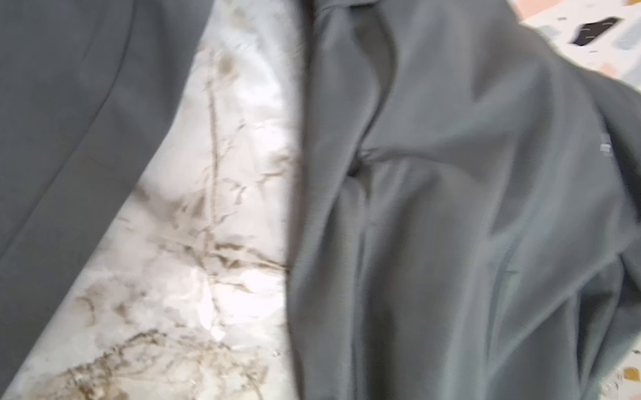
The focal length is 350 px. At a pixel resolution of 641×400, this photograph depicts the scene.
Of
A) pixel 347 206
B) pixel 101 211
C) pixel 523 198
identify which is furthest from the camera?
pixel 523 198

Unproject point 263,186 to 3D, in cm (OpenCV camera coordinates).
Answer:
(-3.1, -0.6, 18.6)

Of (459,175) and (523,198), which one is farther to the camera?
(523,198)

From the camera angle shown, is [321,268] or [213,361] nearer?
[213,361]

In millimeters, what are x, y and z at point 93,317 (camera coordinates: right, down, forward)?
(-85, 41, 113)

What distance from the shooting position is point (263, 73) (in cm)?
20.7

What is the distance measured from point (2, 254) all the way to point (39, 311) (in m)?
0.022

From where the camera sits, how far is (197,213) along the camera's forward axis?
0.153m

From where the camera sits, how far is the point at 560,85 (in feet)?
1.032

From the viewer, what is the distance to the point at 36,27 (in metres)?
0.123

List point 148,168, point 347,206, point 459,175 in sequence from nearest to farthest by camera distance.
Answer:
point 148,168
point 347,206
point 459,175

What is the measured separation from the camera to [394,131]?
0.255 meters

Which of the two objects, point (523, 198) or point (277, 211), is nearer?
point (277, 211)

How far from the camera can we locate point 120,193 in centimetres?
12.9

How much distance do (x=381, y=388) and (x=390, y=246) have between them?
7.9 cm

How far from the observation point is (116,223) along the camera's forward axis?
0.414ft

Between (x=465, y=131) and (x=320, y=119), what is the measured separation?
11.5 cm

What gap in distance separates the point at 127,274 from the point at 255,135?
0.321 feet

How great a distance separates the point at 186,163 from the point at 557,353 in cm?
30.9

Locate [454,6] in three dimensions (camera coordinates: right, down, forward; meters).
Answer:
(0.088, -0.124, 0.288)

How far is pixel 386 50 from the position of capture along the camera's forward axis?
0.255 meters

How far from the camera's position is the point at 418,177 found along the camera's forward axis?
0.820ft

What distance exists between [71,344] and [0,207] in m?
0.051
